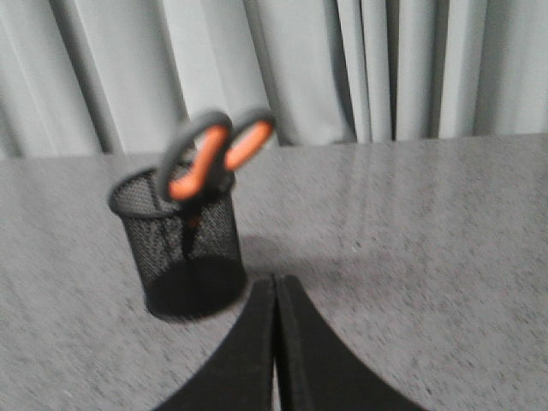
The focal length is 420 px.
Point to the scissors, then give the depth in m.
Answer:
(211, 154), 0.232 m

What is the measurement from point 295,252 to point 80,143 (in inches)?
18.56

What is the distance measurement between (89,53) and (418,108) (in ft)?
1.589

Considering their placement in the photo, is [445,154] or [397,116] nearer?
[445,154]

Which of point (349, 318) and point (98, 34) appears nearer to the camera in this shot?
point (349, 318)

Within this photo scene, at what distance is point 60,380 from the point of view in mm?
275

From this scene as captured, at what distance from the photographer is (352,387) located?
65mm

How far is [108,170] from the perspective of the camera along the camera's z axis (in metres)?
0.590

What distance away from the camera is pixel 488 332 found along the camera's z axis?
273 mm

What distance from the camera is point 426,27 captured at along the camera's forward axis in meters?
0.528

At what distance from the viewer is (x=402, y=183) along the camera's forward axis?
470 millimetres

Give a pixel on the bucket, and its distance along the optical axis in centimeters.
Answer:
(181,252), 28.2 centimeters

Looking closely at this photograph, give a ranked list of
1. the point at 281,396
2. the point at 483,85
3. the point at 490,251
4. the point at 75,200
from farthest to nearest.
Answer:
the point at 483,85, the point at 75,200, the point at 490,251, the point at 281,396

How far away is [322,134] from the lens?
0.644m

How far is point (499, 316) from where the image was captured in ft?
0.935

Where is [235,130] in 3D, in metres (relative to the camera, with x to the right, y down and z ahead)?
(-0.023, -0.037, 0.232)

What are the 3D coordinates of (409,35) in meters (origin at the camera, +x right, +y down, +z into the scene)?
(0.167, -0.203, 0.533)

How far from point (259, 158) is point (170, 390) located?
0.361 m

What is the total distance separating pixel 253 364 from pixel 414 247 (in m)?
0.314
